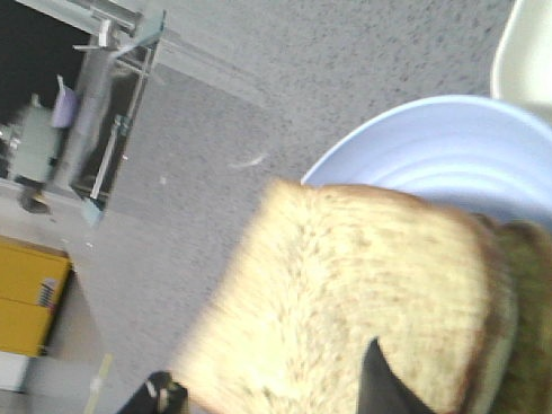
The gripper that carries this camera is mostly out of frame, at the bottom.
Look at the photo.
Q1. how much left or right till im lined up with the bread @ <337, 267>
[1] left 2.5 cm
[2] right 2.5 cm
A1. 2

